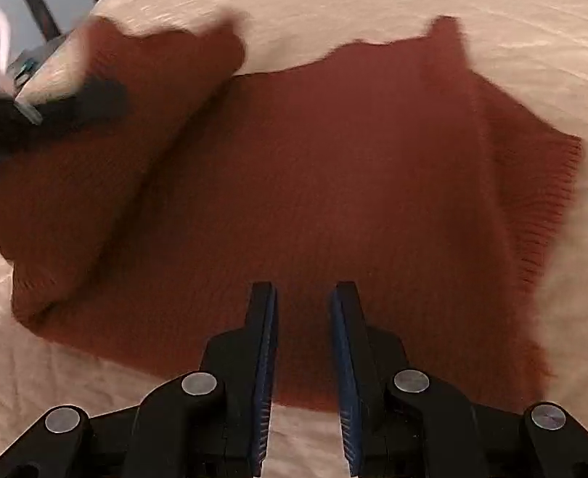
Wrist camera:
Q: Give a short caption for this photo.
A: Robot gripper over a folded garment
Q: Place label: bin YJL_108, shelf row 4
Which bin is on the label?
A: The bin on the label is YJL_108.
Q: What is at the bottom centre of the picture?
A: It is a black two-fingered gripper.
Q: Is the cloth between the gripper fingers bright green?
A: No, the cloth is a reddish-brown colour.
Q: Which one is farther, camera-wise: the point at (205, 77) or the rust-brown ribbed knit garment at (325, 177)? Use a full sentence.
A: In this photo, of the point at (205, 77) and the rust-brown ribbed knit garment at (325, 177), the more distant one is the point at (205, 77).
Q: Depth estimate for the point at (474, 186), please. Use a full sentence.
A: Measured from the camera, the point at (474, 186) is 0.147 m away.
